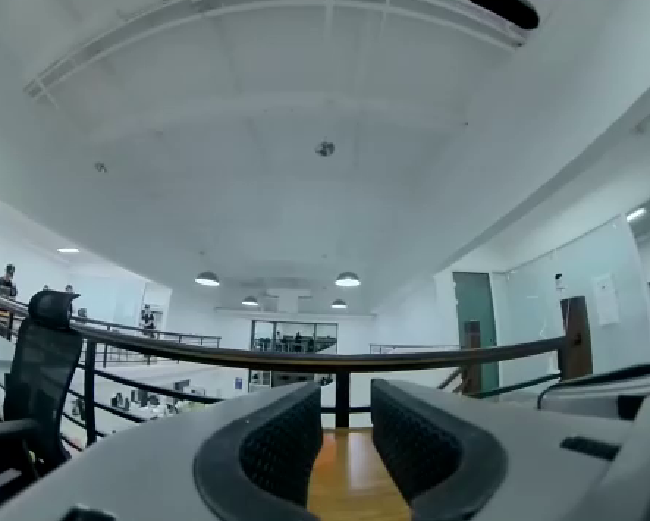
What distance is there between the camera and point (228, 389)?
5312mm

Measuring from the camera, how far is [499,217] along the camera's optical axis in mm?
1795

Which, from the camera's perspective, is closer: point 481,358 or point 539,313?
point 481,358

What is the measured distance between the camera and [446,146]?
93.34 inches

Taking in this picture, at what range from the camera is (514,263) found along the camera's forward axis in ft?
11.008

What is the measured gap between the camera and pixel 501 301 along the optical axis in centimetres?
333.4

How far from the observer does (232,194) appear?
3248 mm

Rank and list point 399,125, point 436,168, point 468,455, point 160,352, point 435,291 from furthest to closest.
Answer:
1. point 435,291
2. point 436,168
3. point 399,125
4. point 160,352
5. point 468,455

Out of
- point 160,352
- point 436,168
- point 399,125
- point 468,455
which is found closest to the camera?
point 468,455

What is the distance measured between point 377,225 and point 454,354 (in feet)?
10.933

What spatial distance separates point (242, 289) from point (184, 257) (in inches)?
70.63

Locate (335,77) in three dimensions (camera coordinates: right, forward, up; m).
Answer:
(0.059, 1.793, 1.757)

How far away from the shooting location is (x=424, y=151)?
8.252 feet

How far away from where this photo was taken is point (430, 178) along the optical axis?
2.900 m

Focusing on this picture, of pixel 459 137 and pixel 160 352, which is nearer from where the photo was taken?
pixel 160 352

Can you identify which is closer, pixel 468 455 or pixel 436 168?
pixel 468 455

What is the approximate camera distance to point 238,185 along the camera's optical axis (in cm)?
311.8

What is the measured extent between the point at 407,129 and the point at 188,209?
11.397 feet

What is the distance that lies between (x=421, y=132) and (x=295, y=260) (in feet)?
11.491

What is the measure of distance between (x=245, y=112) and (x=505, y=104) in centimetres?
266.0

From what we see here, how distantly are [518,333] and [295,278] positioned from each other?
4929 millimetres

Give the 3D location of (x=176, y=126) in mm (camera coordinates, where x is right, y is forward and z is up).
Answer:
(-1758, 2177, 1578)

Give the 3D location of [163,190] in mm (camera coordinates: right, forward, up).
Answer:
(-2503, 3013, 1111)
